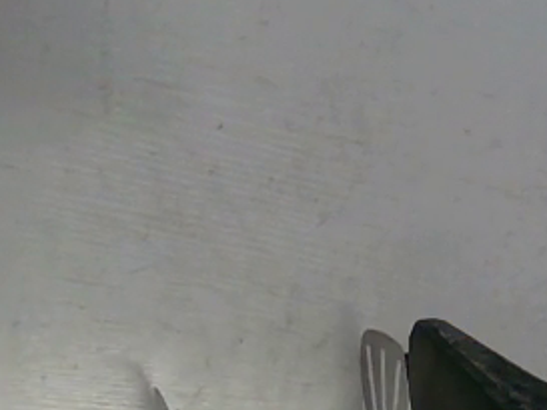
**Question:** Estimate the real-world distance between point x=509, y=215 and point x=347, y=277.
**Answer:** 10.0cm.

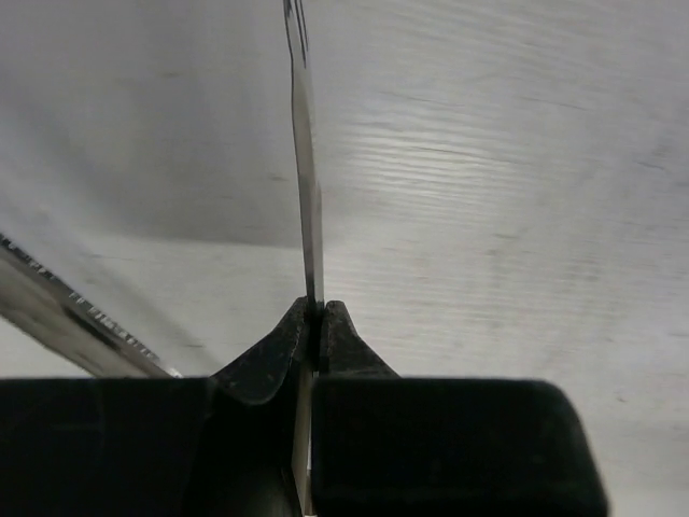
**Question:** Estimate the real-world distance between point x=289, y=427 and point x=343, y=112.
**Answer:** 11.0cm.

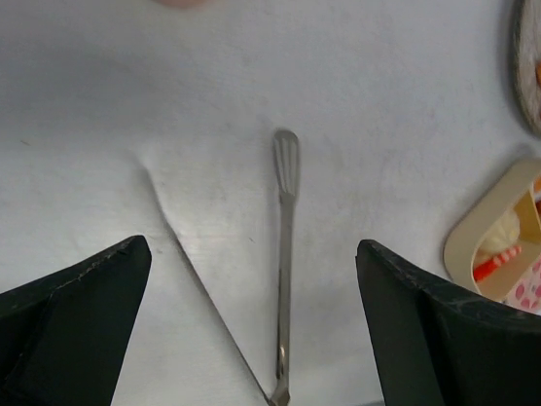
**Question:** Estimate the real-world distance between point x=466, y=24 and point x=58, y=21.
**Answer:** 37.8cm.

